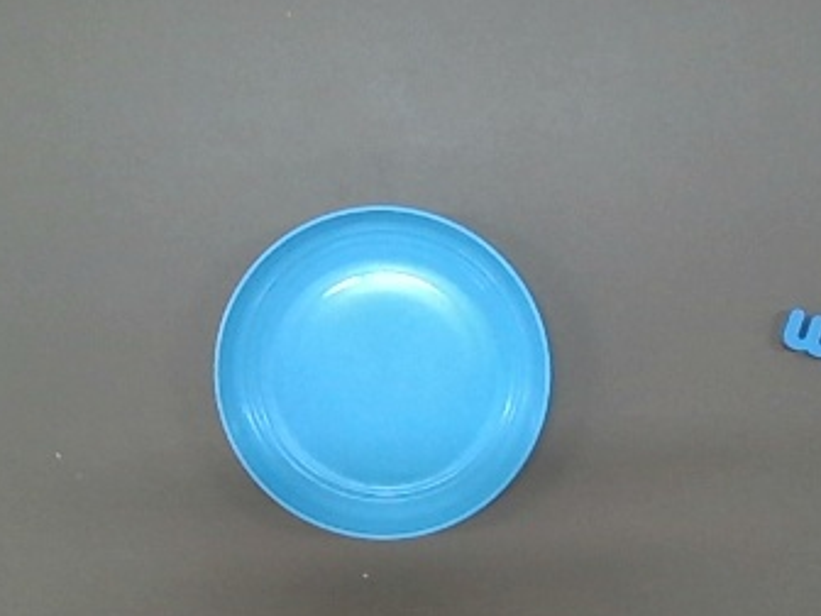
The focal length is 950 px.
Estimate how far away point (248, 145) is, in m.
0.564
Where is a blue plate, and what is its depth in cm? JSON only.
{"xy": [382, 341], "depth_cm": 57.2}
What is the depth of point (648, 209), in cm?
56.6
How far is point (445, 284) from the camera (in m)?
0.566
